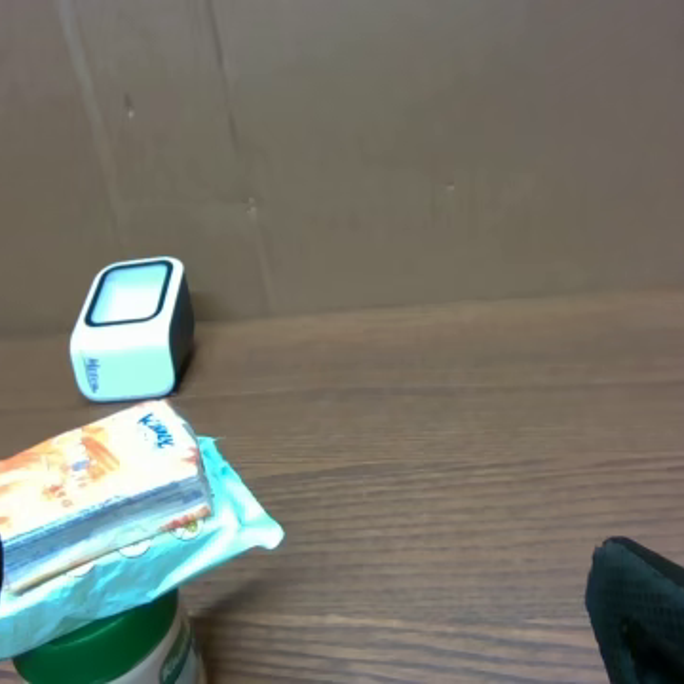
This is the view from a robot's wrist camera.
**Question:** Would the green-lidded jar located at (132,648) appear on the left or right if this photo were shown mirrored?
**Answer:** right

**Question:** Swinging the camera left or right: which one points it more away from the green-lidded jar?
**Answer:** right

